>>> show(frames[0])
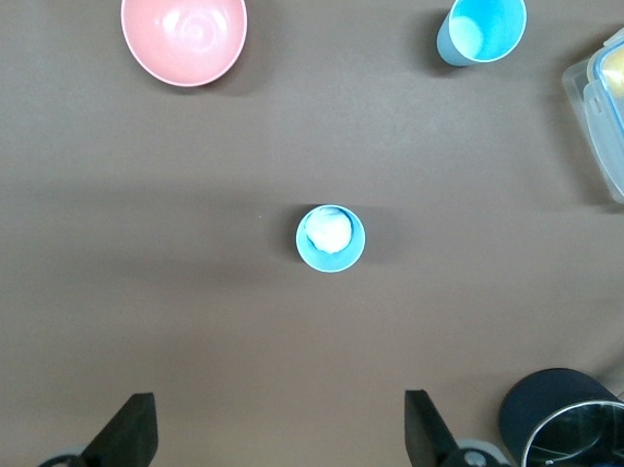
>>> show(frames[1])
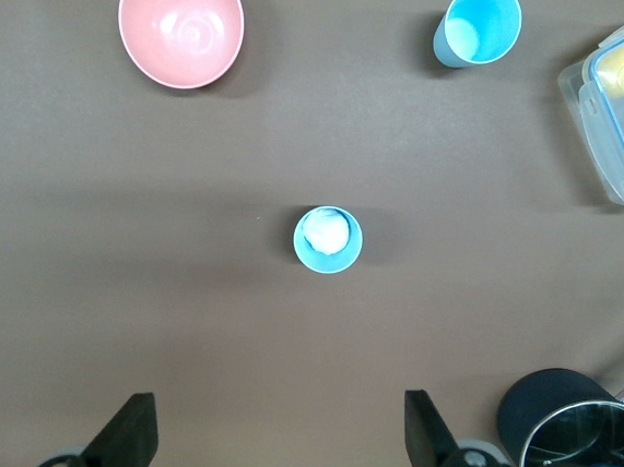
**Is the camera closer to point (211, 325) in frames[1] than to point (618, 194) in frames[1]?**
No.

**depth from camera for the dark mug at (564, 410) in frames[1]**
Roughly 508 mm.

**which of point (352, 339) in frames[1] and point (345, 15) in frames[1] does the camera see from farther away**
Point (352, 339) in frames[1].

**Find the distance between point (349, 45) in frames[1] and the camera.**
503 mm from the camera.

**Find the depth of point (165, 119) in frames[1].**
About 522 mm.

